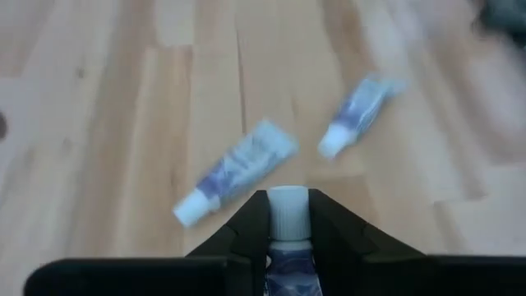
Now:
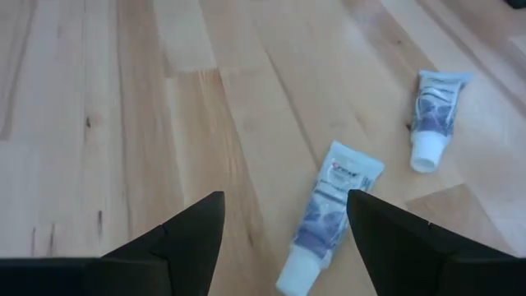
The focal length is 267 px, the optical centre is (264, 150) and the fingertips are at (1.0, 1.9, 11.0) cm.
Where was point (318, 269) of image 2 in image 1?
[205, 208]
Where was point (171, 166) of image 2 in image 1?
[131, 115]
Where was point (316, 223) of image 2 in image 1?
[217, 175]
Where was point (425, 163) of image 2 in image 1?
[328, 149]
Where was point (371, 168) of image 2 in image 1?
[282, 146]
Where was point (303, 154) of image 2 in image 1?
[236, 124]
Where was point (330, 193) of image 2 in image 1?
[238, 158]
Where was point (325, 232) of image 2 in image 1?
[220, 182]
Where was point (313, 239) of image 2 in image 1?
[209, 185]
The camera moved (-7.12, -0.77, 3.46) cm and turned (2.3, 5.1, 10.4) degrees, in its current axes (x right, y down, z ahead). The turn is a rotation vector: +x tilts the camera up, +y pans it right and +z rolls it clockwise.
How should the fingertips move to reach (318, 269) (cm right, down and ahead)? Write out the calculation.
In image 1: (205, 208)
Lens distortion: small
With the camera's turn undone = (205, 208) rotated by (-2.3, -5.1, -10.4) degrees = (192, 233)
Disparity in x = 192 - 318 = -126 px
Pixels from centre = 192 - 264 = -72 px
Depth = (focal length * move right - pixels from centre * move ahead) / disparity = (267 * (-7.12) - (-72) * 3.46) / (-126) = (-1901.04 - (-249.12)) / (-126) = -1651.92 / (-126) = 13.1 cm
Right of the camera = (x - centre x) * depth / focal length = (318 - 264) * 13.1 / 267 = 2.6 cm
Down from the camera = (y - centre y) * depth / focal length = (269 - 150) * 13.1 / 267 = 5.8 cm
Offset = (right, down, depth) - fingertips = (2.6, 5.8, 13.1) - (1.0, 1.9, 11.0) = (1.6, 3.9, 2.1) cm
Between the fingers? no
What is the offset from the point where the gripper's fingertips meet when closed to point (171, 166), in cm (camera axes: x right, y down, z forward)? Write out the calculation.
In image 1: (131, 115)
Lens distortion: small
With the camera's turn undone = (131, 115) rotated by (-2.3, -5.1, -10.4) degrees = (97, 152)
Disparity in x = 97 - 171 = -74 px
Pixels from centre = 97 - 264 = -167 px
Depth = (focal length * move right - pixels from centre * move ahead) / disparity = (267 * (-7.12) - (-167) * 3.46) / (-74) = (-1901.04 - (-577.82)) / (-74) = -1323.22 / (-74) = 17.9 cm
Right of the camera = (x - centre x) * depth / focal length = (171 - 264) * 17.9 / 267 = -6.2 cm
Down from the camera = (y - centre y) * depth / focal length = (166 - 150) * 17.9 / 267 = 1.1 cm
Offset = (right, down, depth) - fingertips = (-6.2, 1.1, 17.9) - (1.0, 1.9, 11.0) = (-7.2, -0.8, 6.9) cm
Between the fingers? no
